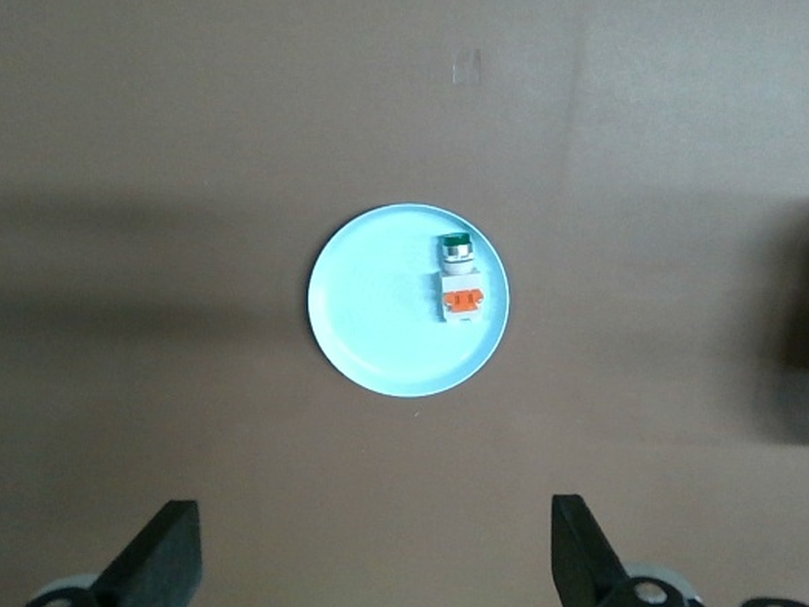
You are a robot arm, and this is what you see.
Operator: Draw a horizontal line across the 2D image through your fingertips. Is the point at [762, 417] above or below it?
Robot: above
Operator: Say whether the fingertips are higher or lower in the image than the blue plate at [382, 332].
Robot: lower
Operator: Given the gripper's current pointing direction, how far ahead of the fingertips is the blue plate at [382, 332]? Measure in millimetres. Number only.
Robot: 403
